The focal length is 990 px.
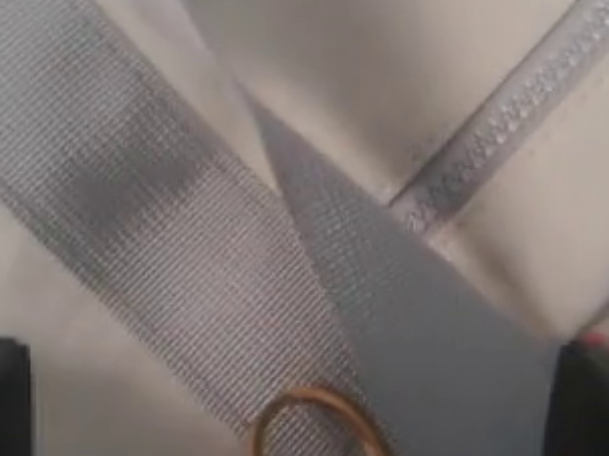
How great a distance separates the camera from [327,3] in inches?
8.22

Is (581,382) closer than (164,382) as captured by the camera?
Yes

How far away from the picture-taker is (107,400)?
0.576ft

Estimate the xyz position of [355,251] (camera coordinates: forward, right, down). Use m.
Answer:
(0.185, 0.010, 0.004)

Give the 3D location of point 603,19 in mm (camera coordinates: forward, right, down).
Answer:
(212, 64, -45)

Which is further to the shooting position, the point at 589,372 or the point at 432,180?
the point at 432,180

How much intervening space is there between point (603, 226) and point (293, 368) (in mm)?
70

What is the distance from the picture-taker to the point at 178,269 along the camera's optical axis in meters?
0.182

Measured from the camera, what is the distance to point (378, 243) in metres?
0.186

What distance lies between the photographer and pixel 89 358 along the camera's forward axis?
6.95 inches

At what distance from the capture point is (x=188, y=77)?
0.613 ft

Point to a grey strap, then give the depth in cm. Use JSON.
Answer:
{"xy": [87, 174], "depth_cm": 17.9}

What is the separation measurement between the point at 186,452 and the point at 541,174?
89 millimetres

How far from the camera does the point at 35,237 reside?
0.179 metres

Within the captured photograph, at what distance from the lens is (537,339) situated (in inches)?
7.45

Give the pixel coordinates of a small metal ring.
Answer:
(319,450)

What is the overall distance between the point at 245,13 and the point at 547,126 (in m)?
0.067

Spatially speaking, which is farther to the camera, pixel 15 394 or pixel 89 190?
pixel 89 190
